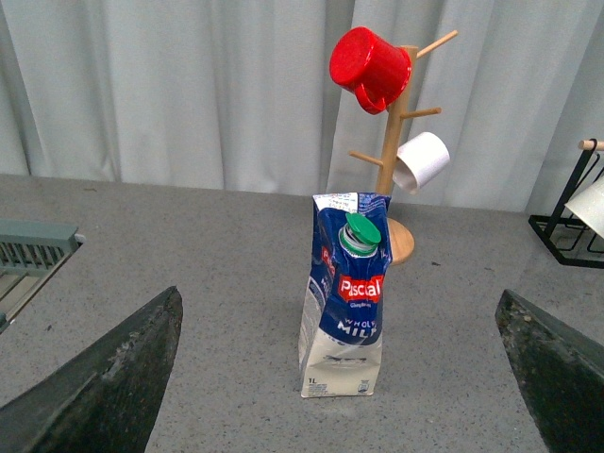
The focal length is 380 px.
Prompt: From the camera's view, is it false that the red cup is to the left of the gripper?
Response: yes

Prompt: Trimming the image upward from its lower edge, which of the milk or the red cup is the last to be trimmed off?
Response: the red cup

